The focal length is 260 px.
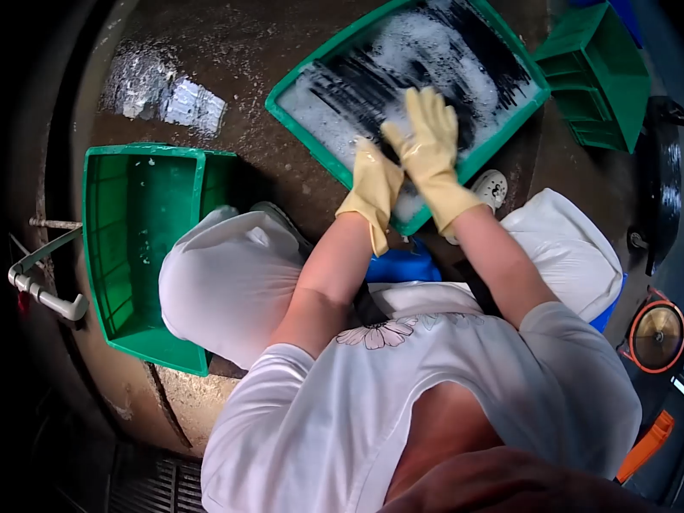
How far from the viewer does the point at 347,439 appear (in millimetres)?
151

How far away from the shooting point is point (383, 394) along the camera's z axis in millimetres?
187

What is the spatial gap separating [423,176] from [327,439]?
389 mm

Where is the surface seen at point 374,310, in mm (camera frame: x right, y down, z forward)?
(41, 68, 325)

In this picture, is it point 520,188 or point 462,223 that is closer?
point 462,223

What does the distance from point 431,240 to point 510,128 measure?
0.364 meters

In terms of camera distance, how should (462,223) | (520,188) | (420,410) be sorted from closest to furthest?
(420,410) < (462,223) < (520,188)

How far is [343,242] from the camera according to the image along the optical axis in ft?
1.117

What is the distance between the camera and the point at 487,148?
435 mm

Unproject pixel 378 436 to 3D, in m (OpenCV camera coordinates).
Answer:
(0.022, 0.129, 0.155)

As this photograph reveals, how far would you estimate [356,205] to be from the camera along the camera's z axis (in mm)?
357

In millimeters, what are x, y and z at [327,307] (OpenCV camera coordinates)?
(-17, 60, 310)

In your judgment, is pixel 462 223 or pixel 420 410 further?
pixel 462 223

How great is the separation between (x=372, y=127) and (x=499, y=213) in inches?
20.34

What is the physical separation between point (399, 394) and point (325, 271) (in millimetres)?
179

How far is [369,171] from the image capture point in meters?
0.389

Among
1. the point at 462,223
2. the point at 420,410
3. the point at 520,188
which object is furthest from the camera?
the point at 520,188

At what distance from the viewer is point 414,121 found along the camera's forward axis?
1.291 ft

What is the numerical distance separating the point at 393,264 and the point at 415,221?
0.354 feet

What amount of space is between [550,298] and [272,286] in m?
0.358

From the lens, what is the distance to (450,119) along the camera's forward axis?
412 mm

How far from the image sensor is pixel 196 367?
53.2cm
